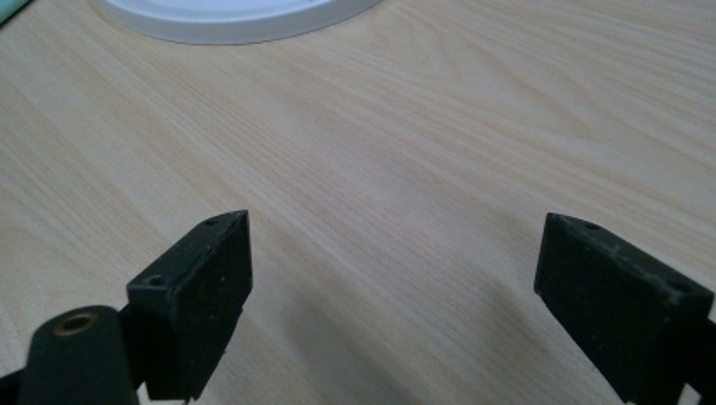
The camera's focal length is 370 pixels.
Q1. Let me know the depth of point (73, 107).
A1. 16.3 cm

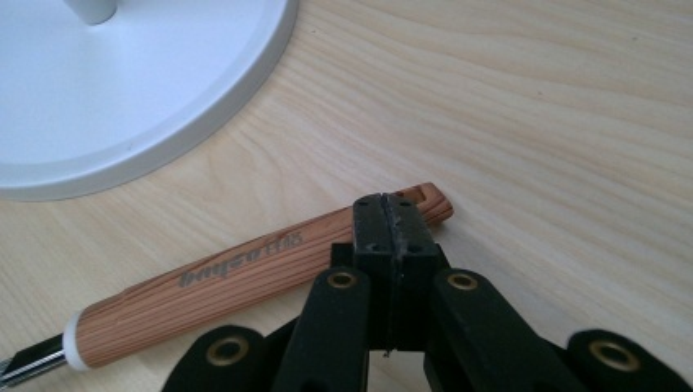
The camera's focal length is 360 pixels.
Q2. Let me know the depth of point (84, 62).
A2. 17.4 cm

